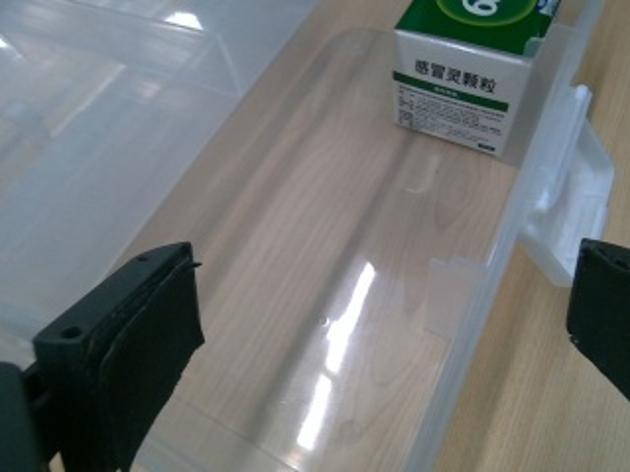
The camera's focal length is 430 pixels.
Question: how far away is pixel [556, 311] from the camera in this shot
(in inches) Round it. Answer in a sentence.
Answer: From the viewpoint of this photo, pixel [556, 311] is 9 inches away.

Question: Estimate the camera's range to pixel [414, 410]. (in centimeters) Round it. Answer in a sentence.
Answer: The range from the camera to pixel [414, 410] is 21 centimeters.

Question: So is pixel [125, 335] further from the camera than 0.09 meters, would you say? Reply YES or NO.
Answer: NO

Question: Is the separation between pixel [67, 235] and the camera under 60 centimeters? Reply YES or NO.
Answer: YES

